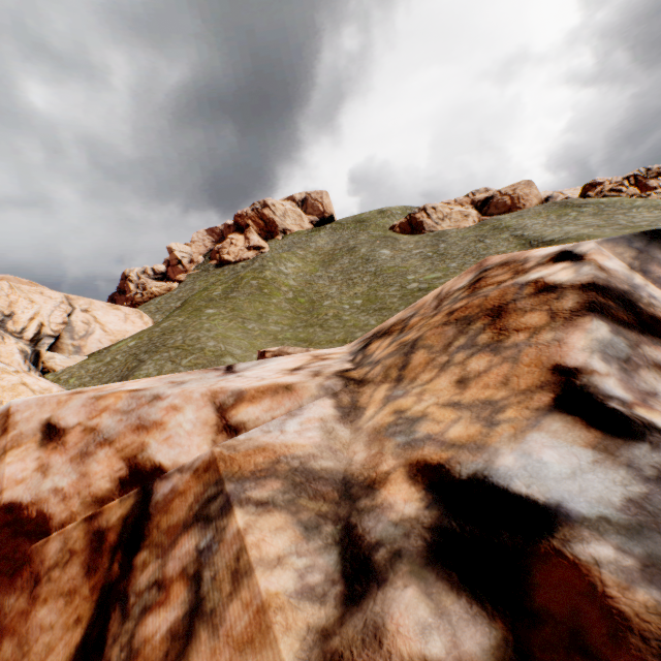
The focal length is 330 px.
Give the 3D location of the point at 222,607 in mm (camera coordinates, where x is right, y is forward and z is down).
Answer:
(-659, 2018, 1693)

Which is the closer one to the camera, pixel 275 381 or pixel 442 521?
pixel 442 521

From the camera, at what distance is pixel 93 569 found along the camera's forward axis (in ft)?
9.22

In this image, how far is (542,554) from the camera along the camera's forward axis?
1.57 metres

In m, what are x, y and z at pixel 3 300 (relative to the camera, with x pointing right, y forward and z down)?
(-23.69, 23.95, -2.21)

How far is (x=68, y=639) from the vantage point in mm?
2619

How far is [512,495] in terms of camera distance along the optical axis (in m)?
1.85

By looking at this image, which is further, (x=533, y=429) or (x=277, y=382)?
(x=277, y=382)

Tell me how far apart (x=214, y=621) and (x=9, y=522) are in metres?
3.10

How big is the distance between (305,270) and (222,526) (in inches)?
1846

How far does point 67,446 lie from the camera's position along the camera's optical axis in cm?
390

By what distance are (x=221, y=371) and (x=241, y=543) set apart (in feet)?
10.0

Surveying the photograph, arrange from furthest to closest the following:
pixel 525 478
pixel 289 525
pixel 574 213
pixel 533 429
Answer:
1. pixel 574 213
2. pixel 289 525
3. pixel 533 429
4. pixel 525 478

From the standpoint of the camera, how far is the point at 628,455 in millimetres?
1742

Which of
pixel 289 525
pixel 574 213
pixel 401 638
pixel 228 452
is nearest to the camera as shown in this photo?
pixel 401 638

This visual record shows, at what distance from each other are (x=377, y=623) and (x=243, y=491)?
125 cm

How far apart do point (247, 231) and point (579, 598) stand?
8469 cm

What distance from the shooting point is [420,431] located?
2672 mm

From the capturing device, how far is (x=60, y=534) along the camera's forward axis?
3.13 metres

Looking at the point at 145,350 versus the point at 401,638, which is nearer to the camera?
the point at 401,638

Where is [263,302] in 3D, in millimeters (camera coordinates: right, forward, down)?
(-7067, 35062, -3013)

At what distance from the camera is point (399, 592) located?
172cm

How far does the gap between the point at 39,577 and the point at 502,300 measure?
5.19 m
